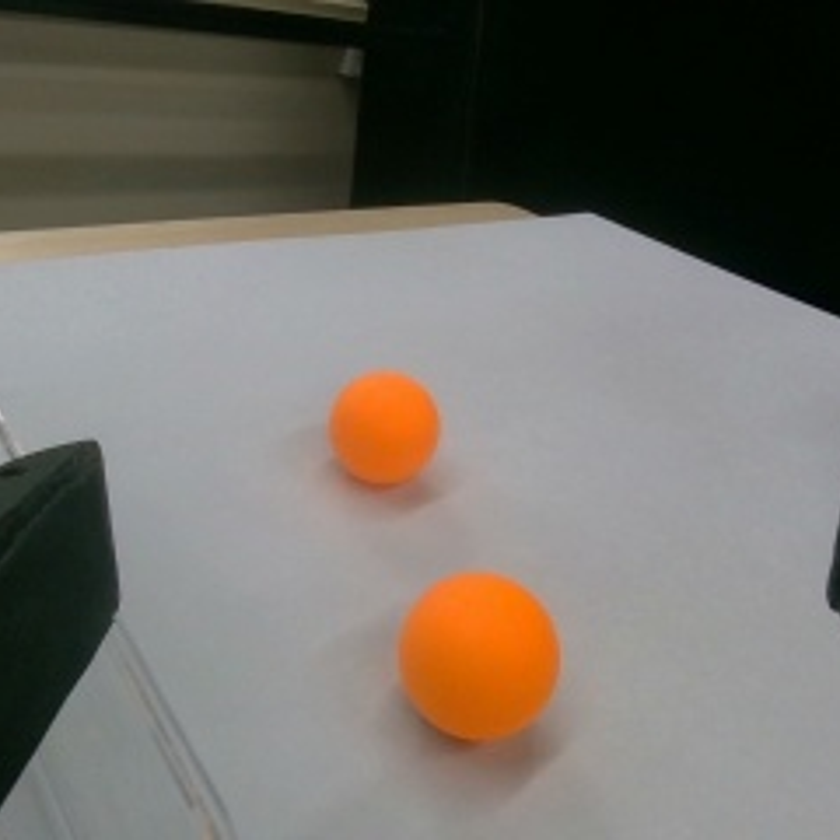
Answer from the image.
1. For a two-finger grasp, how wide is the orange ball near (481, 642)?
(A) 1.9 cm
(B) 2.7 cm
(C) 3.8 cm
C
